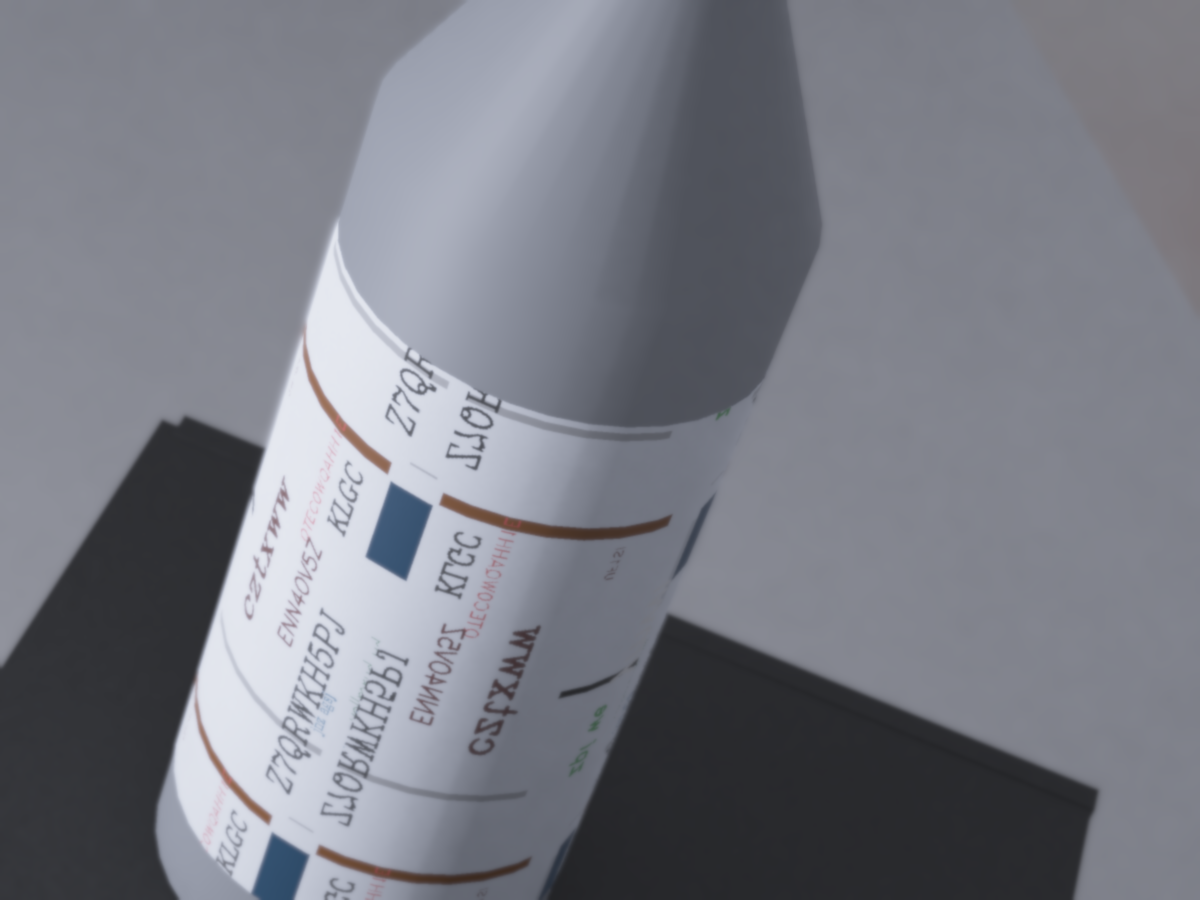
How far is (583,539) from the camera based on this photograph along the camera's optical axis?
496mm

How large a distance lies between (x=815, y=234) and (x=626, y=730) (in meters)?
0.164

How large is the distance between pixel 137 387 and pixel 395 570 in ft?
2.261

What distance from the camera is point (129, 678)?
23.65 inches

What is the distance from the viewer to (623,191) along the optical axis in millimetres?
464

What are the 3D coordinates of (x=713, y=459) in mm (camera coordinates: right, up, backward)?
(17, -1, -502)

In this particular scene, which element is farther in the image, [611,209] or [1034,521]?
[1034,521]

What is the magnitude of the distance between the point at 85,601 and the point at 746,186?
7.60 inches

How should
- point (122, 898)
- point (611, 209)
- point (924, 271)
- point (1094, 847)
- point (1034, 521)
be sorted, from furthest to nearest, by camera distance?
point (924, 271) → point (1034, 521) → point (1094, 847) → point (122, 898) → point (611, 209)

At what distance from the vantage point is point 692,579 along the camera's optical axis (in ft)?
3.895

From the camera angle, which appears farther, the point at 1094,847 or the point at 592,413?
the point at 1094,847

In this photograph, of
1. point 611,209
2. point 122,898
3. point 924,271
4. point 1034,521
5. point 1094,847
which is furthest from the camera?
point 924,271

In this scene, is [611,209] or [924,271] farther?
[924,271]

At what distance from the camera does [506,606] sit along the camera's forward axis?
50.3 cm

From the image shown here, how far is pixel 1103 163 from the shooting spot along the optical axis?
149.6 centimetres

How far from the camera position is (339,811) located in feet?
1.745

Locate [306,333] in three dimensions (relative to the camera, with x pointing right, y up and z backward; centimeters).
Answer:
(-4.5, 1.8, -51.1)

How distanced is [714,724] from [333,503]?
0.154 m

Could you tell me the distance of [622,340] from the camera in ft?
1.548

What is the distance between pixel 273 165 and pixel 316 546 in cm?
80.9

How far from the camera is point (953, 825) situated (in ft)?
2.087

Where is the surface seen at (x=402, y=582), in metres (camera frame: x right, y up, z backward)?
(-0.030, -0.020, -0.503)

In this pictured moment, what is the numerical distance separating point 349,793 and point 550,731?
3.4 centimetres
